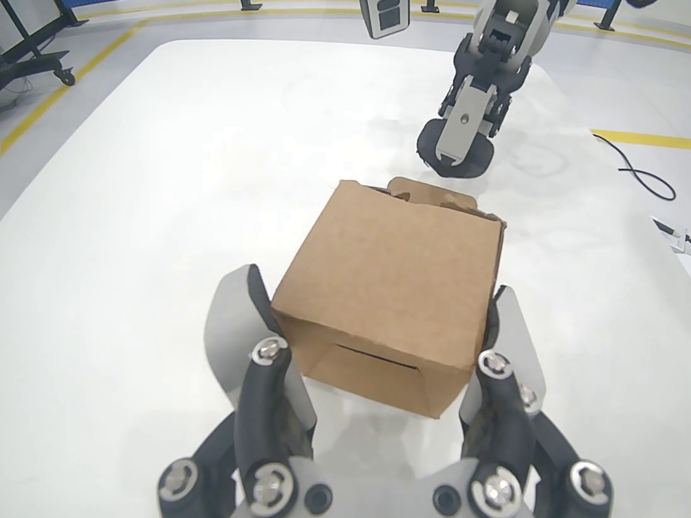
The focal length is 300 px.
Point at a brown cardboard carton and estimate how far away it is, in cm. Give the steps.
Location: (389, 303)
Opposite edges: (293, 258), (486, 319)
Span in pixels = √((486 - 293)² + (319 - 258)²) = 202 px
Real span ≈ 8.0 cm
Distance from the camera = focal length × real span / span in pixels = 300 × 8.0 / 202 = 11.9 cm
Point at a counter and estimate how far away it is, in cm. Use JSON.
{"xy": [125, 200], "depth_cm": 25.0}
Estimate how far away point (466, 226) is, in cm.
13.8
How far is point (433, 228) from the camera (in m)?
0.14
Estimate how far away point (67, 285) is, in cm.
20.1
